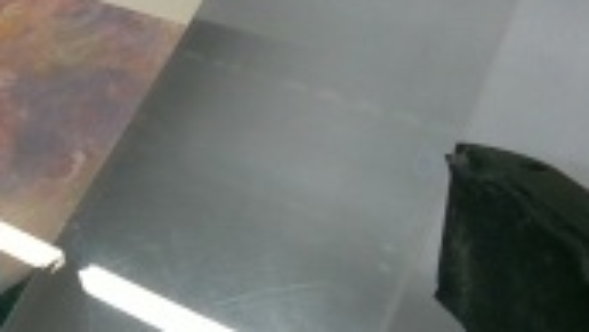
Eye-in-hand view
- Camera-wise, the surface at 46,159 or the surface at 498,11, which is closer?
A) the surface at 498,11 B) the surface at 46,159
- B
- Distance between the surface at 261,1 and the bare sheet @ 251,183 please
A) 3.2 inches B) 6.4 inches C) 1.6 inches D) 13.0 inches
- C
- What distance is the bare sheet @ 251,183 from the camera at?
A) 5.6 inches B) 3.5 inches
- A
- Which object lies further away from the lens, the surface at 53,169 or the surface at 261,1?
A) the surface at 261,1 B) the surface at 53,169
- A
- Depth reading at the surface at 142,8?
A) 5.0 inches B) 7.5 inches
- A
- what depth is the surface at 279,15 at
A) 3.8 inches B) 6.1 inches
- B
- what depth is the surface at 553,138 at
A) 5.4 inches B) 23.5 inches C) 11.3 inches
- A
